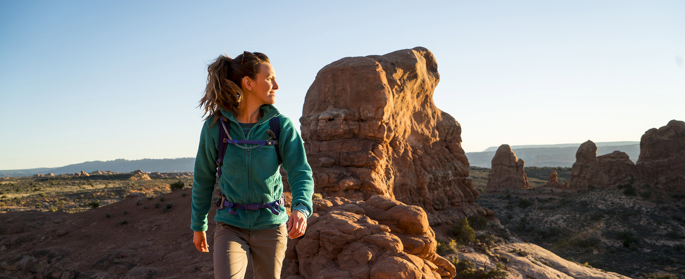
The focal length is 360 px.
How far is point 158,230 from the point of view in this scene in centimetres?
1214

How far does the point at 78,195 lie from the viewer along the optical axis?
106ft

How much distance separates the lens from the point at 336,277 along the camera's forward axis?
5.11 meters

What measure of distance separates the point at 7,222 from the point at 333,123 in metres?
12.7

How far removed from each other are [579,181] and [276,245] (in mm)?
44415

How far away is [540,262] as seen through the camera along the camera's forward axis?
52.7 ft

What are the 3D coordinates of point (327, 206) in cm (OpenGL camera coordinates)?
(-33, -149, -793)

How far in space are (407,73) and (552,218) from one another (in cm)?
2267

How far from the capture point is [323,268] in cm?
558

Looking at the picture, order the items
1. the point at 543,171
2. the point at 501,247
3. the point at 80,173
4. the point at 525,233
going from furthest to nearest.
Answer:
1. the point at 543,171
2. the point at 80,173
3. the point at 525,233
4. the point at 501,247

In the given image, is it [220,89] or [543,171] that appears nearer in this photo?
[220,89]

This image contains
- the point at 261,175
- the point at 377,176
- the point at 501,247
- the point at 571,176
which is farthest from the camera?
the point at 571,176

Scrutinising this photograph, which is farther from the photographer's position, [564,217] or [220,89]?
[564,217]

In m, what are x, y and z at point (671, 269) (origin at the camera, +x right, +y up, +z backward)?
(18.51, -7.34, -20.00)

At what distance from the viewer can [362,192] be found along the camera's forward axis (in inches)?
551

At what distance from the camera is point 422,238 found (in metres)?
6.68

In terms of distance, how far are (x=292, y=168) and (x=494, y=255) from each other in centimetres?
1551

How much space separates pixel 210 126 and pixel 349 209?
17.7 ft

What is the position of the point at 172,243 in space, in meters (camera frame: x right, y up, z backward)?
(-5.18, -3.17, -10.82)

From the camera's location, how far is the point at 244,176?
2301mm

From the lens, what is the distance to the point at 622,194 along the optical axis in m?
33.6

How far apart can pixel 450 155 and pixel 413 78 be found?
22.2ft

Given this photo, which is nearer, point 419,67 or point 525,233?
point 419,67
